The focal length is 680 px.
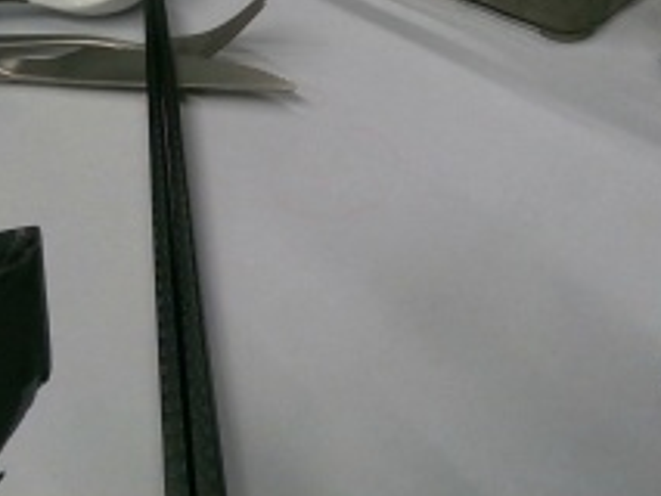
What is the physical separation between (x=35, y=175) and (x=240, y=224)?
0.08m

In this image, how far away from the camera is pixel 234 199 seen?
0.664 ft

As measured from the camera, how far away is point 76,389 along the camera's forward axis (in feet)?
0.55

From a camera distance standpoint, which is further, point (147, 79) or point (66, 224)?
point (147, 79)

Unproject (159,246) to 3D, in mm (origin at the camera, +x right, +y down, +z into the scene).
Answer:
(-48, -1, 190)

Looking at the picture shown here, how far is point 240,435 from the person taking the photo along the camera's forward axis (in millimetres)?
155

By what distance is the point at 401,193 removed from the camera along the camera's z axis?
19.5cm

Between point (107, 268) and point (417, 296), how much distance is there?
8.8 cm

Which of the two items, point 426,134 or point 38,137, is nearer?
point 426,134

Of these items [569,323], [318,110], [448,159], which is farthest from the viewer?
[318,110]

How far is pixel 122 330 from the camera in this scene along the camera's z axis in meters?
0.18

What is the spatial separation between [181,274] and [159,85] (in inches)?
3.40

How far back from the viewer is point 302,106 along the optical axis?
227 mm

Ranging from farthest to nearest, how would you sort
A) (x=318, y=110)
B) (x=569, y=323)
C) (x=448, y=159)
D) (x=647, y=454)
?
(x=318, y=110)
(x=448, y=159)
(x=569, y=323)
(x=647, y=454)

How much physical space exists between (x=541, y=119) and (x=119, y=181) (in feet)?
0.44

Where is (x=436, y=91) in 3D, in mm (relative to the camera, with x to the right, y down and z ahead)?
(35, -52, 222)

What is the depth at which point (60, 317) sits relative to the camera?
18.2cm

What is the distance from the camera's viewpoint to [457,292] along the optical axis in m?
0.17

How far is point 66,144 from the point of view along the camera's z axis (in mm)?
231

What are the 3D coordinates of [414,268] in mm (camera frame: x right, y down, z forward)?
(22, 5, 178)

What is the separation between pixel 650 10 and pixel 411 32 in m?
0.08

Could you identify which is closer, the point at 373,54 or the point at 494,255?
the point at 494,255

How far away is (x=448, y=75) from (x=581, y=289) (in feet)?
0.30
